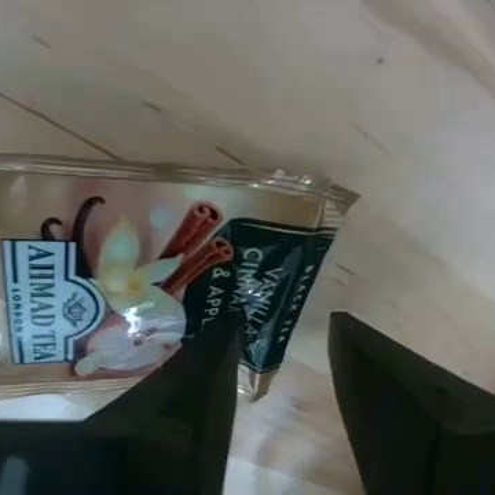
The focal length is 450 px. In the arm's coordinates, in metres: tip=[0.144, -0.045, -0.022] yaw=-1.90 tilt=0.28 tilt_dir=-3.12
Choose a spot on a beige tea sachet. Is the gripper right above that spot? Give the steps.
Beige tea sachet: at (121, 275)
Going straight down, the gripper lands at: (282, 326)
Error right in the picture ≈ -0.034 m
Error up in the picture ≈ 0.026 m
Picture right, in the arm's axes = (cos(yaw), sin(yaw)) = (cos(-1.90), sin(-1.90)) = (-0.323, -0.946)
Picture up, in the arm's axes = (-sin(yaw), cos(yaw)) = (0.946, -0.323)
Move = error right * picture right + error up * picture up = -0.034 * (-0.323, -0.946) + 0.026 * (0.946, -0.323) = (0.036, 0.024) m
Target = tip + move = (0.144, -0.045) + (0.036, 0.024) = (0.180, -0.021) m
Distance to move = sqrt(0.036^2 + 0.024^2) = 0.043 m
Lined up (within 0.02 m)? 0.043 >= 0.02, so no
